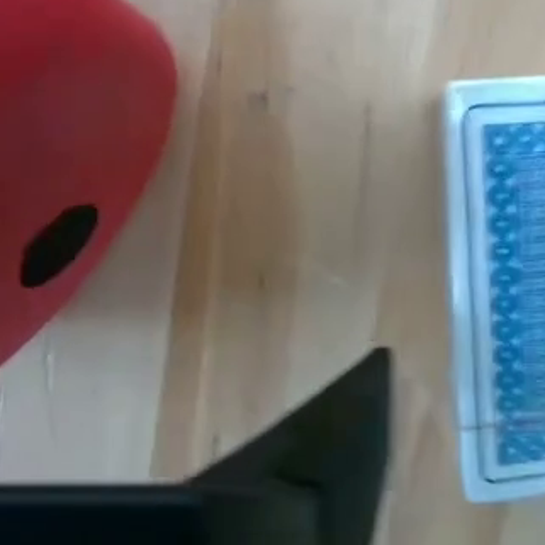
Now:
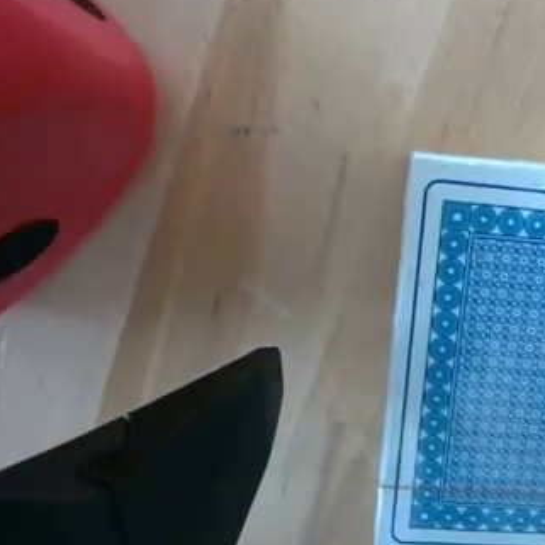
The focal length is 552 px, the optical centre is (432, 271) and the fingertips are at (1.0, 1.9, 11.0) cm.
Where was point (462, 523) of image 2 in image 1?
out of view
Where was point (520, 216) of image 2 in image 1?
out of view
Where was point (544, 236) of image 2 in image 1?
out of view
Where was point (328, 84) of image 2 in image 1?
[338, 34]
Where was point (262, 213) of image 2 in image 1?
[293, 177]
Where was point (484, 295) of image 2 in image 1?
[536, 216]
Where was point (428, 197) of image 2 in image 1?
[467, 125]
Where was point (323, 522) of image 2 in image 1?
[404, 477]
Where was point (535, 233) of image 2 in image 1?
out of view
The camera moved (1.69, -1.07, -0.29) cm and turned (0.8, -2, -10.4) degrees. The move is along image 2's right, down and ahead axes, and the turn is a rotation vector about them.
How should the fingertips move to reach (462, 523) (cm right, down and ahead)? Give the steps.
Match in image 1: out of view, so can't triangulate
Depth ≈ 13.2 cm
Right of the camera = (x - centre x) × depth / focal length = (462 - 432) × 13.2 / 552 = 0.7 cm
Down from the camera = (y - centre y) × depth / focal length = (523 - 271) × 13.2 / 552 = 6.0 cm
From the fingertips = (right, down, depth) - fingertips = (0.7, 6.0, 13.2) - (1.0, 1.9, 11.0) = (-0.3, 4.1, 2.2) cm
Between the fingers? no
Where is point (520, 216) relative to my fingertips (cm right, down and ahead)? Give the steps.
Match in image 1: out of view, so can't triangulate
Depth ≈ 11.9 cm
Right of the camera = (x - centre x) × depth / focal length = (520 - 432) × 11.9 / 552 = 1.9 cm
Down from the camera = (y - centre y) × depth / focal length = (216 - 271) × 11.9 / 552 = -1.2 cm
From the fingertips = (right, down, depth) - fingertips = (1.9, -1.2, 11.9) - (1.0, 1.9, 11.0) = (0.9, -3.1, 0.9) cm
Between the fingers? no
